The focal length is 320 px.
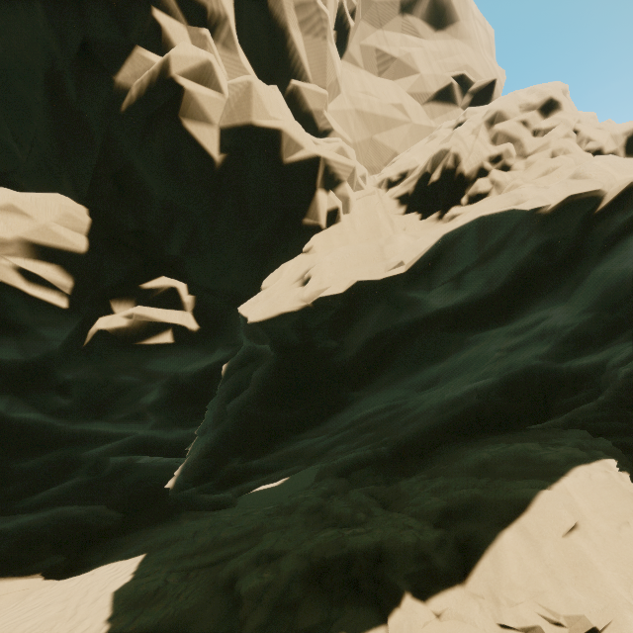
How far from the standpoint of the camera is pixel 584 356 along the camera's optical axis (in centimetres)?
1052

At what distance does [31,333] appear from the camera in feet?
31.2

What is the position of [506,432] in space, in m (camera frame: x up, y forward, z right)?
(-4.55, 12.39, 7.45)

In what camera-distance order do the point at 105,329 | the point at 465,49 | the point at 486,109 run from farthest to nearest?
the point at 465,49, the point at 486,109, the point at 105,329

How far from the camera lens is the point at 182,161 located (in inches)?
382

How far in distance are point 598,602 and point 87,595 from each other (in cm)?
1172

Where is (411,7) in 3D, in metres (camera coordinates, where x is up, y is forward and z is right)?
(19.45, 19.92, 6.01)

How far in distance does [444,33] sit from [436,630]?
2898 centimetres

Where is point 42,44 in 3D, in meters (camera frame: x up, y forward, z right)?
(8.47, 9.84, -8.54)

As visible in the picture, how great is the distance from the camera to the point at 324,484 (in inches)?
553

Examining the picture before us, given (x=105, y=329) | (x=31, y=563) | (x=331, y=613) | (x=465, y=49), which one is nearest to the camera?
(x=331, y=613)

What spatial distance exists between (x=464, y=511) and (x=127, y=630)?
315 inches

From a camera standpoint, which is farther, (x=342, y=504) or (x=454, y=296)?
(x=342, y=504)

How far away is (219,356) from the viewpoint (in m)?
12.5

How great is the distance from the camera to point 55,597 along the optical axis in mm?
8922

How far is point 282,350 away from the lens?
629 centimetres

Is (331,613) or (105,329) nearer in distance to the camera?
(331,613)

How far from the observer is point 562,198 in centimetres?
521

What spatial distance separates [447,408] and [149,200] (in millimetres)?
13545

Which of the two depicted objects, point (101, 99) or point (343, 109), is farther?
point (343, 109)

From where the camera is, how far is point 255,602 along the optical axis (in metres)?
6.49

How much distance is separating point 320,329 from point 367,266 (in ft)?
4.58

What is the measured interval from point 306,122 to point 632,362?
1732 cm
